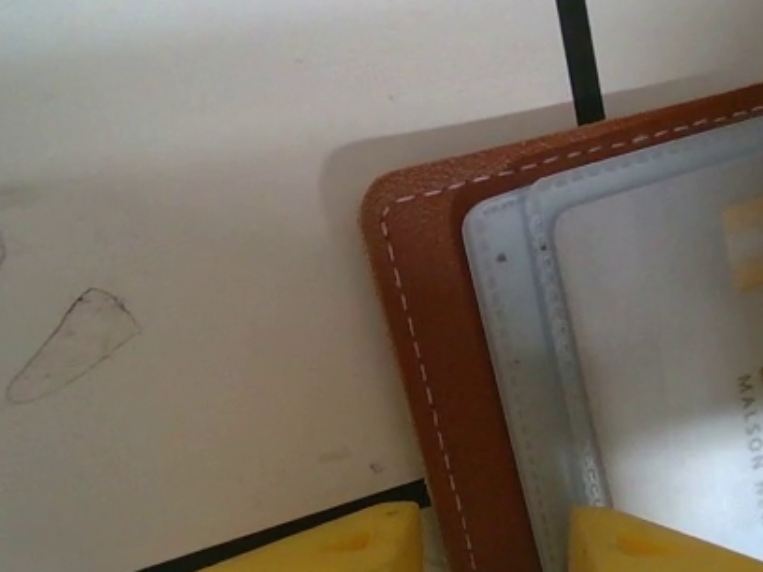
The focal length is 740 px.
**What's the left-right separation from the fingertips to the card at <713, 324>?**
2.8 cm to the right

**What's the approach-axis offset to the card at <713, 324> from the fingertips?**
1.3 cm

